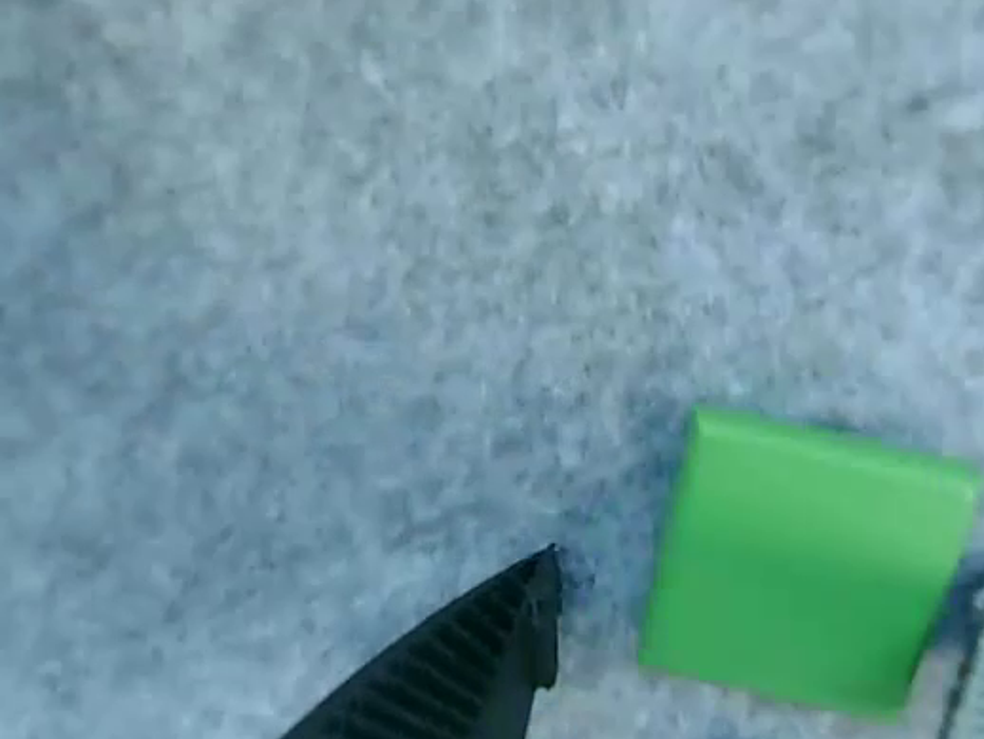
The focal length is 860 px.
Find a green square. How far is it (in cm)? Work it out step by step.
Location: (812, 542)
Endpoints: (665, 532), (942, 597)
Size in the image = √((942 - 665)² + (597 - 532)²) = 285 px
Actual size ≈ 3.5 cm
Distance from the camera = focal length × actual size / size in the image = 860 × 3.5 / 285 = 10.6 cm
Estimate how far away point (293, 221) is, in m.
0.11
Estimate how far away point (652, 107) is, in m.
0.10
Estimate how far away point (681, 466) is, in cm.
10.5
